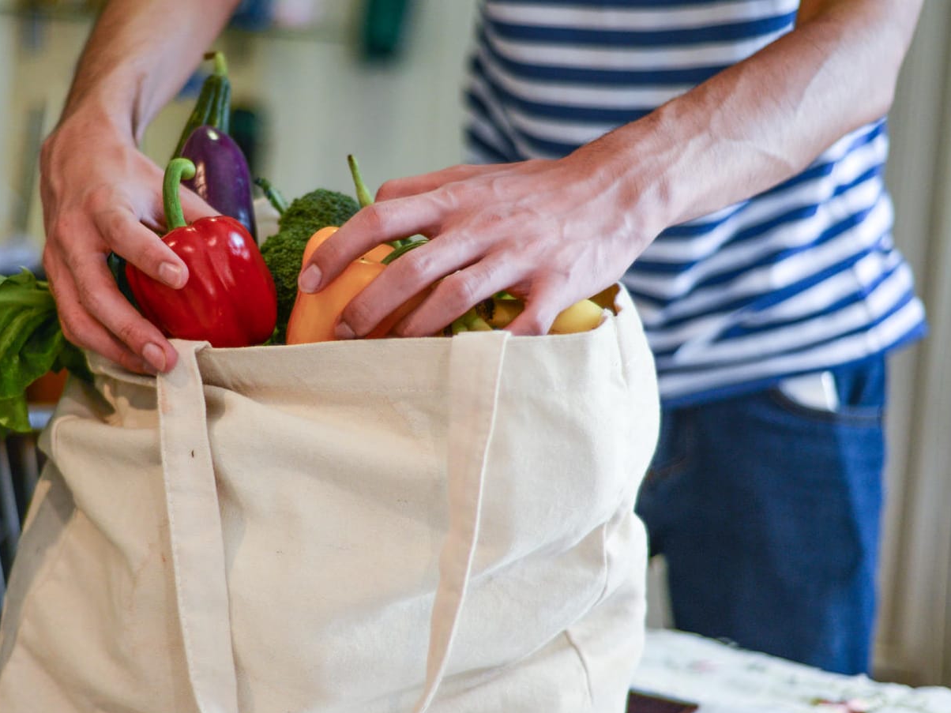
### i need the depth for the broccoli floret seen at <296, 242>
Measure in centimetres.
108.0 cm.

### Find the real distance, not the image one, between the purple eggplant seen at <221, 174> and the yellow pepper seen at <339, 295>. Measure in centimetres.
18.3 cm.

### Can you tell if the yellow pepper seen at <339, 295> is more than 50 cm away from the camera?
Yes.

